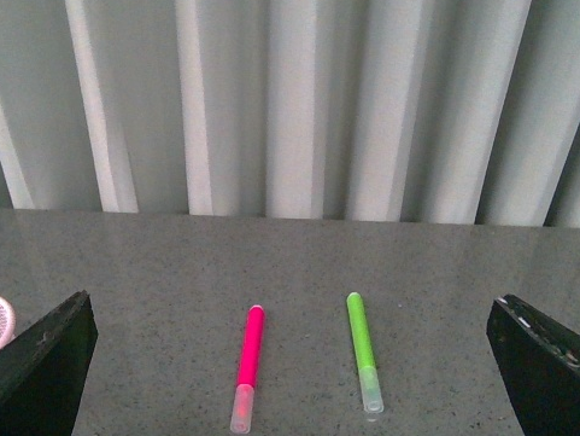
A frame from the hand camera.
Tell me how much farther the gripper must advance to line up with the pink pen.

21.1 cm

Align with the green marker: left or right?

right

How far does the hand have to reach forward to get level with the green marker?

22.6 cm

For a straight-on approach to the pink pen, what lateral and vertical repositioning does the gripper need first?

left 0.7 cm, then down 26.2 cm

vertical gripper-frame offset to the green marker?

down 26.2 cm

